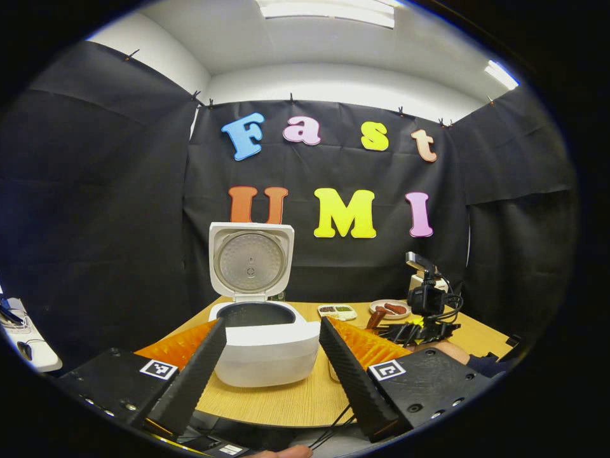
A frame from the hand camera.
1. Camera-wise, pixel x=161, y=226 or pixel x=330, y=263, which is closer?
Pixel x=161, y=226.
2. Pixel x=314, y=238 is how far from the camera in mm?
1006 millimetres.
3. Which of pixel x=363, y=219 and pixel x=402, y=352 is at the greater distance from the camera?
Pixel x=363, y=219.
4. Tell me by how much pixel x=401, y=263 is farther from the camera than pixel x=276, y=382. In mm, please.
742 millimetres.
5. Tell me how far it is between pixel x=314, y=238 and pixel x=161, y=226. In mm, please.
749 millimetres.
